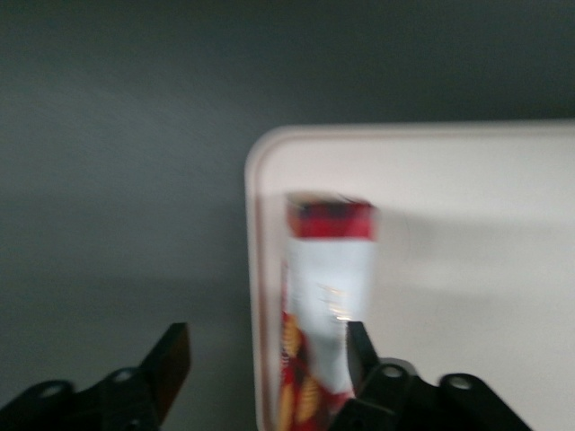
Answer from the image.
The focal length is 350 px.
the surface at (23, 167) distance from viewpoint: 27.1 cm
nearer item, the surface at (286, 352) vs the surface at (376, 204): the surface at (286, 352)
the surface at (274, 397) range from camera: 29.2 cm
the surface at (286, 352)–the surface at (482, 30) distance: 26.5 cm
measured depth of the surface at (479, 323): 28.4 cm
distance camera to the surface at (482, 30): 25.6 cm
